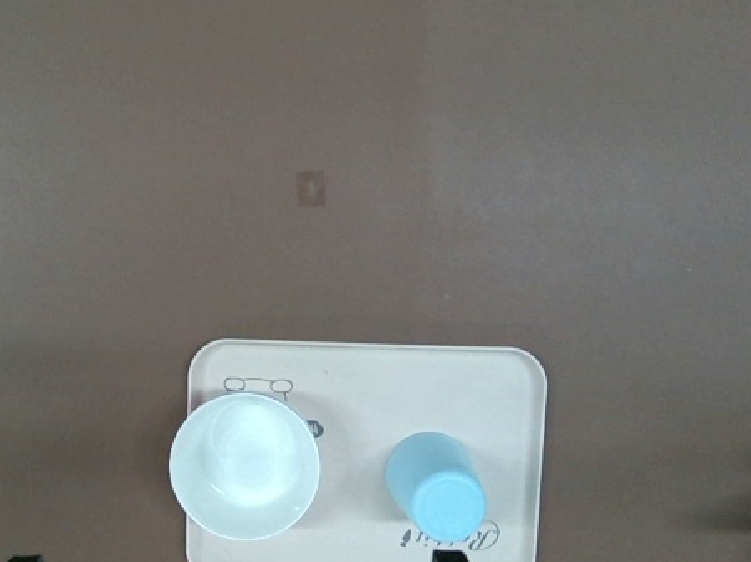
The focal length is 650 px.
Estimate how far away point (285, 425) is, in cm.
54.0
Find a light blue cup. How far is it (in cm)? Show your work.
Position in the image: (432, 479)
Endpoints: (399, 502), (473, 473)
Apparent size = sqrt((473 - 399)**2 + (502 - 473)**2) = 79 px
True size ~ 6.2 cm
Depth = focal length * true size / apparent size = 650 * 6.2 / 79 = 51.0 cm
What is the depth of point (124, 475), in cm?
57.1
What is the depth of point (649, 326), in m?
0.553
